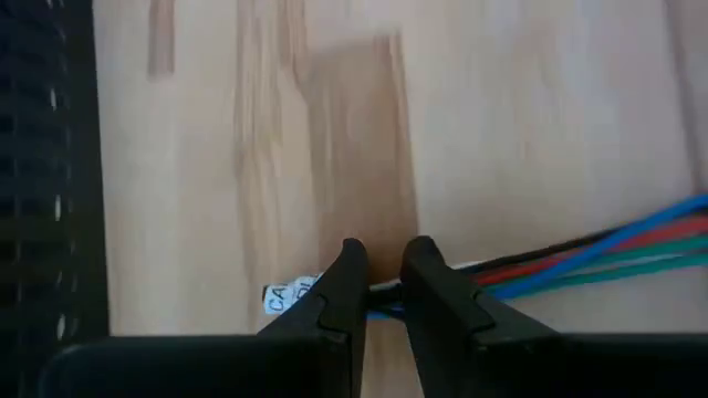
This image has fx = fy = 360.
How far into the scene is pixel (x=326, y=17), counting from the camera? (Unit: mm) 119
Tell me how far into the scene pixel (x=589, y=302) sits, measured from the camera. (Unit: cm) 9.5
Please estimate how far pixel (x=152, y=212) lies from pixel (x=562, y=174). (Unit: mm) 134
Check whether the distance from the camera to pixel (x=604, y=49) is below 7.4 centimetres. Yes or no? No
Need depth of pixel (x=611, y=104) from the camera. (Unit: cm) 9.7
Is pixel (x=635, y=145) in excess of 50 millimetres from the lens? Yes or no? Yes
